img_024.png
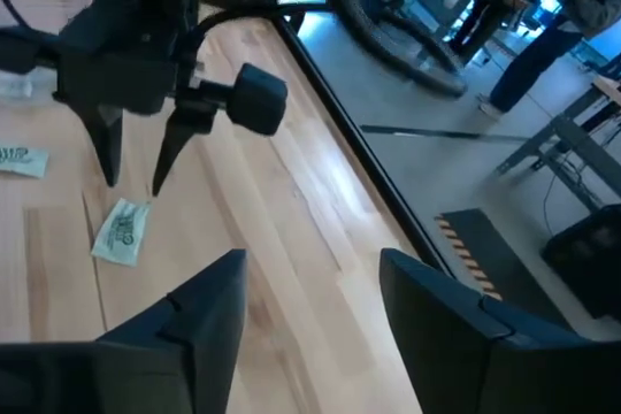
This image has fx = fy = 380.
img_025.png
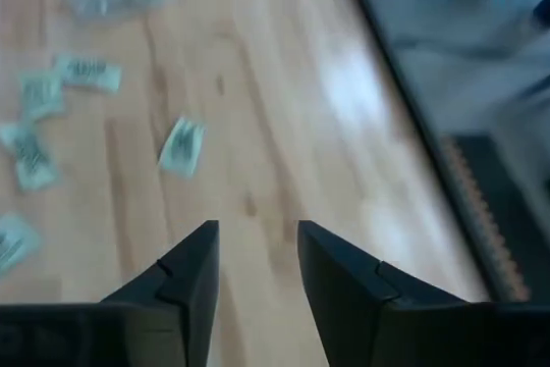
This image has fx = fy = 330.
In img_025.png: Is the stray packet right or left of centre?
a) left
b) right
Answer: a
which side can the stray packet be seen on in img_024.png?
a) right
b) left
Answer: b
